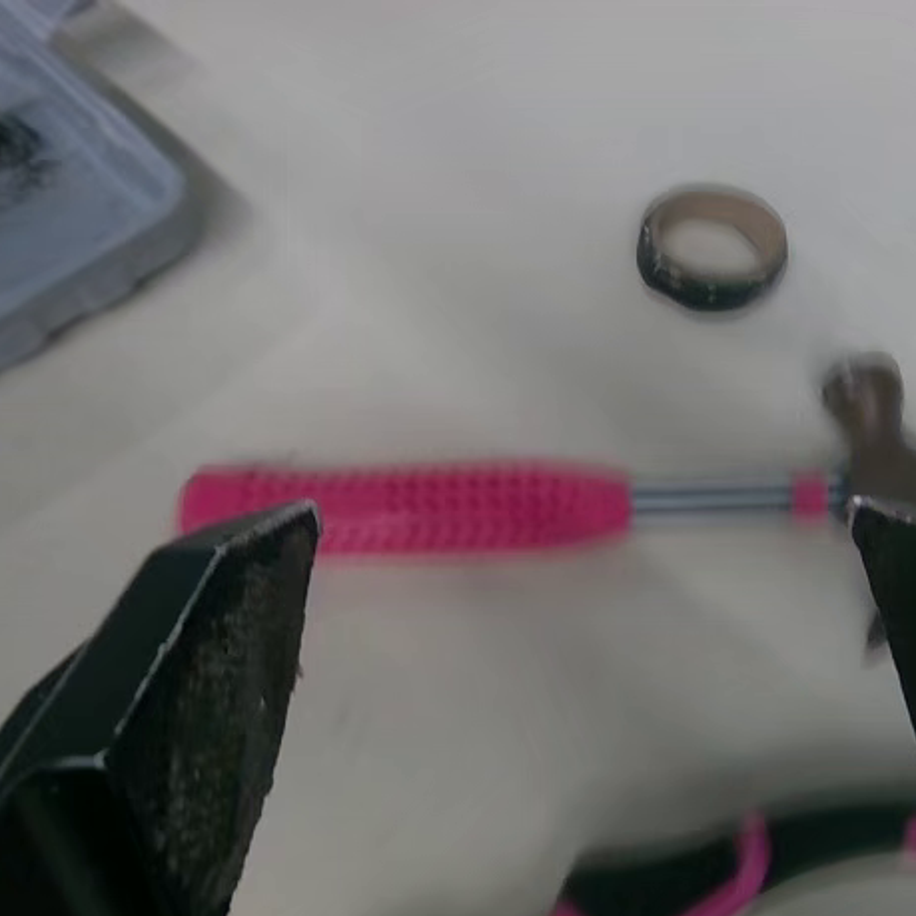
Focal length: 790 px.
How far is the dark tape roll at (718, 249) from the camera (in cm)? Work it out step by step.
Actual span ~ 4.4 cm
Endpoints: (637, 249), (787, 249)
Span in pixels = 787 - 637 = 150 px
Distance from the camera = focal length * actual span / span in pixels = 790 * 4.4 / 150 = 23.2 cm
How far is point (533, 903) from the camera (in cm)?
14.4
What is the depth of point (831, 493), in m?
0.182
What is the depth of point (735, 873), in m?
0.139
